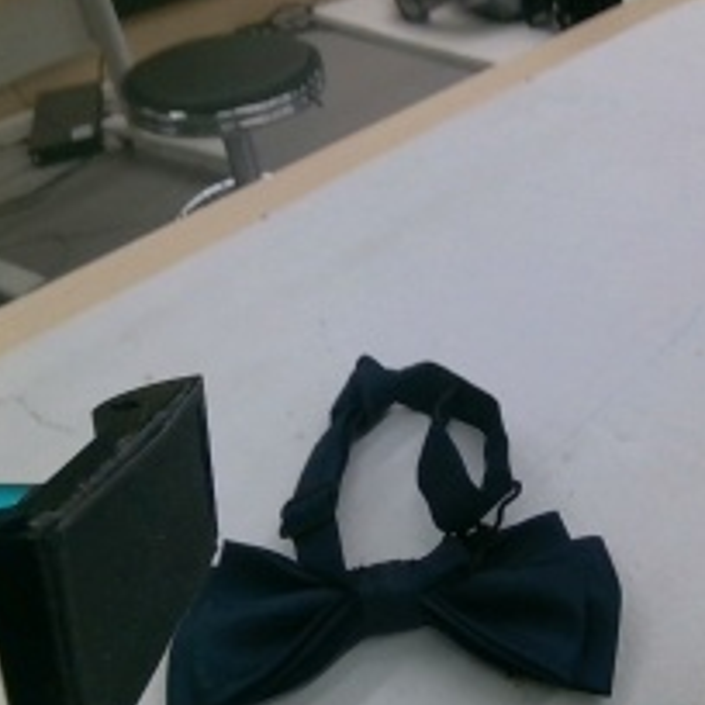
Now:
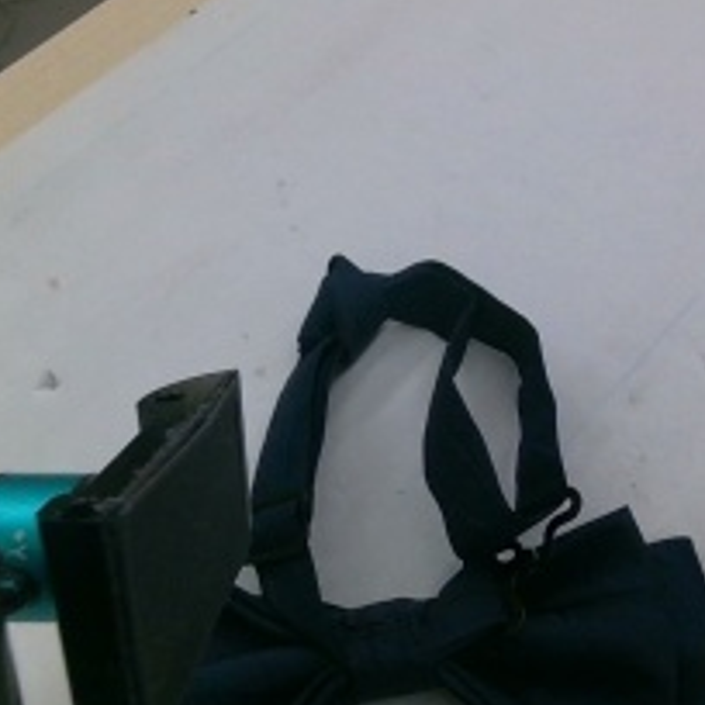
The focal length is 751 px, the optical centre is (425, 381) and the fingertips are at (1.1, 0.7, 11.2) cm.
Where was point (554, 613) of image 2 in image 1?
[506, 568]
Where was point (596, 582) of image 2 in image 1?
[534, 554]
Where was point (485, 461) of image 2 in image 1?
[462, 468]
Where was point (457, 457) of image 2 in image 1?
[443, 468]
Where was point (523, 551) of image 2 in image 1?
[484, 527]
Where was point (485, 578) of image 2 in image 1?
[458, 544]
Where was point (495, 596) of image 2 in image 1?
[464, 553]
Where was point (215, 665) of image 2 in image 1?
[258, 601]
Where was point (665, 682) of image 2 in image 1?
[577, 610]
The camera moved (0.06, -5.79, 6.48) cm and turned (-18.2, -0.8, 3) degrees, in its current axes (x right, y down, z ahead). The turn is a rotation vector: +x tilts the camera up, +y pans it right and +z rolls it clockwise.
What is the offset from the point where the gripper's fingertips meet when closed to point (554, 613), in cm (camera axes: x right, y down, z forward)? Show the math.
Same point in image 1: (506, 568)
Lens distortion: small
Without the rotation = (506, 568) rotated by (18.2, 0.8, -3) degrees = (518, 321)
Parallax in y = 321 − 613 = -292 px
Pixels from centre = 321 − 381 = -60 px
Depth = (focal length × move down − pixels from centre × move ahead) ÷ parallax = (751 × (-5.79) − (-60) × 6.48) ÷ (-292) = (-4348.29 − (-388.8)) ÷ (-292) = -3959.49 ÷ (-292) = 13.6 cm
Right of the camera = (x − centre x) × depth ÷ focal length = (554 − 425) × 13.6 ÷ 751 = 2.3 cm
Down from the camera = (y − centre y) × depth ÷ focal length = (613 − 381) × 13.6 ÷ 751 = 4.2 cm
From the fingertips = (right, down, depth) − fingertips = (2.3, 4.2, 13.6) − (1.1, 0.7, 11.2) = (1.2, 3.5, 2.4) cm
Is that point where the fingertips would close? no
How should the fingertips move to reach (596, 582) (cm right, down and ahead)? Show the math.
Same point in image 1: (534, 554)
Lens distortion: small
Without the rotation = (534, 554) rotated by (18.2, 0.8, -3) degrees = (545, 306)
Parallax in y = 306 − 582 = -276 px
Pixels from centre = 306 − 381 = -75 px
Depth = (focal length × move down − pixels from centre × move ahead) ÷ parallax = (751 × (-5.79) − (-75) × 6.48) ÷ (-276) = (-4348.29 − (-486)) ÷ (-276) = -3862.29 ÷ (-276) = 14.0 cm
Right of the camera = (x − centre x) × depth ÷ focal length = (596 − 425) × 14.0 ÷ 751 = 3.2 cm
Down from the camera = (y − centre y) × depth ÷ focal length = (582 − 381) × 14.0 ÷ 751 = 3.7 cm
From the fingertips = (right, down, depth) − fingertips = (3.2, 3.7, 14.0) − (1.1, 0.7, 11.2) = (2.1, 3.0, 2.8) cm
Is that point where the fingertips would close? no
